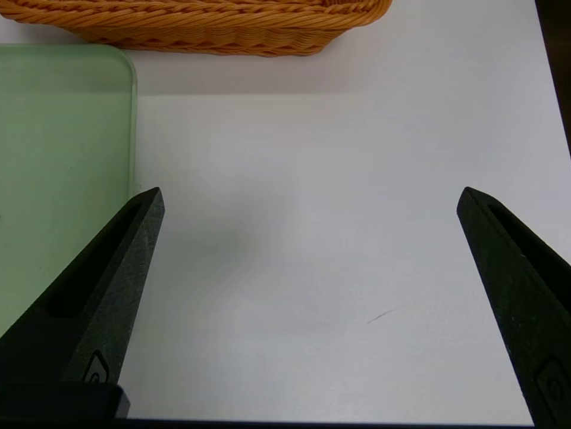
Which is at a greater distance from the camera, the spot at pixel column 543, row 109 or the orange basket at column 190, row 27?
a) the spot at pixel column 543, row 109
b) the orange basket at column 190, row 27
a)
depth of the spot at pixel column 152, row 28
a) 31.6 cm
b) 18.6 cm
a)
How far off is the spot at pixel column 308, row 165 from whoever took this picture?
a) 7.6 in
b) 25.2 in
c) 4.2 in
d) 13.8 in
d)
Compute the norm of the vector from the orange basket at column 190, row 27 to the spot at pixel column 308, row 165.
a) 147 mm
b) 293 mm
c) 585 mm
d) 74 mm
a)
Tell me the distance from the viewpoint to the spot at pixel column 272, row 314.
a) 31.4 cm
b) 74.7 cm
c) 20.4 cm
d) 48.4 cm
a)
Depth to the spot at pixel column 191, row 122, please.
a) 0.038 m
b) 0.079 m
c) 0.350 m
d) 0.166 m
c)
